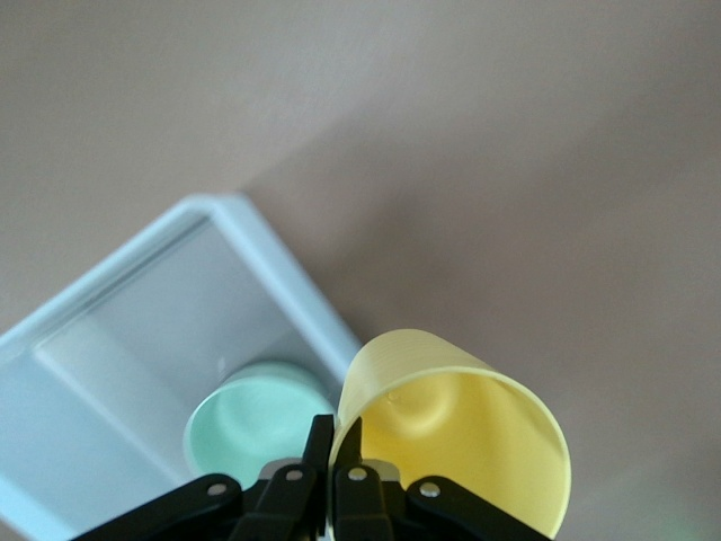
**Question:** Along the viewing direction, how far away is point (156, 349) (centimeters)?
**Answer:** About 36.0 centimeters.

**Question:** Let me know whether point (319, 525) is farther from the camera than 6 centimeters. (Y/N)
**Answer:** Y.

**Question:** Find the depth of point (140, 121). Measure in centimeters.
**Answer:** About 30.7 centimeters.

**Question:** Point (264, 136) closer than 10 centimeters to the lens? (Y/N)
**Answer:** N.

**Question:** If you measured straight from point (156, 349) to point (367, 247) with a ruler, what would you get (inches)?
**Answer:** About 7.7 inches.

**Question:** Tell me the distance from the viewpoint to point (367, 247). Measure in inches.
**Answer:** About 13.6 inches.

